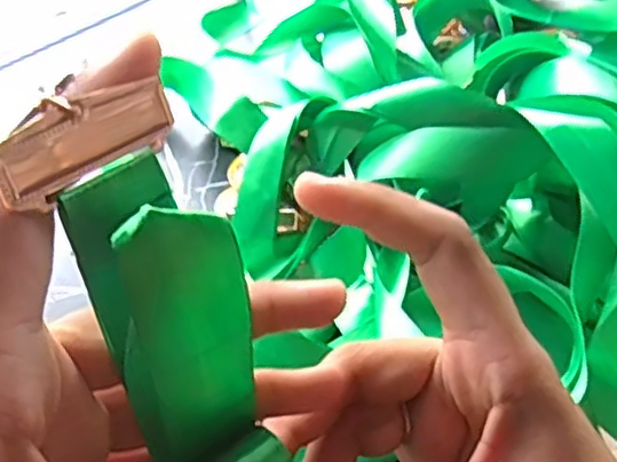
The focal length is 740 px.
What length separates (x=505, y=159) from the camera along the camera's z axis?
348mm

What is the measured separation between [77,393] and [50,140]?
57 mm

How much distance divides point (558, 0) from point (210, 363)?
1.490 ft

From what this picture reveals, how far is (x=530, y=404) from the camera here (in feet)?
0.67

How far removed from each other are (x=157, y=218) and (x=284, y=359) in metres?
0.17

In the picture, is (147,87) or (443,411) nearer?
(147,87)

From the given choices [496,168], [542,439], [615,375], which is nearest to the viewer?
[542,439]

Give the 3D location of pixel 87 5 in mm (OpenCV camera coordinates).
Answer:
(-571, -581, 1916)

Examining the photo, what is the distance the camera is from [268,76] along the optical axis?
43.4cm

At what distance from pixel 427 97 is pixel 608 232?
0.10 metres

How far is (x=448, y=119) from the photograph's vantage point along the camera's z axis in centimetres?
34.9

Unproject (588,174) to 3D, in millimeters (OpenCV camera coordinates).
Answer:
(116, -23, 316)

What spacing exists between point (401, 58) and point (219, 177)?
124 millimetres

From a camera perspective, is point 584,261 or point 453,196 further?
point 453,196

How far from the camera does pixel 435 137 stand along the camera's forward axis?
35.3cm

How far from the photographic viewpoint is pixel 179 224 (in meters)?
0.15

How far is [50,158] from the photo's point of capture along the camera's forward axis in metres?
0.15

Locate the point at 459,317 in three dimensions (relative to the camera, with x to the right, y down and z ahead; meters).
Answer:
(0.043, 0.025, 0.213)

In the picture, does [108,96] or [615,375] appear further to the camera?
[615,375]

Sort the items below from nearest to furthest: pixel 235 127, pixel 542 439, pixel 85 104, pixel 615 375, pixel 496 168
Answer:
pixel 85 104 → pixel 542 439 → pixel 615 375 → pixel 496 168 → pixel 235 127

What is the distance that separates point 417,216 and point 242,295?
0.239 feet

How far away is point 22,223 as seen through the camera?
14.2 centimetres

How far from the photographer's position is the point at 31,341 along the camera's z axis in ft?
0.46
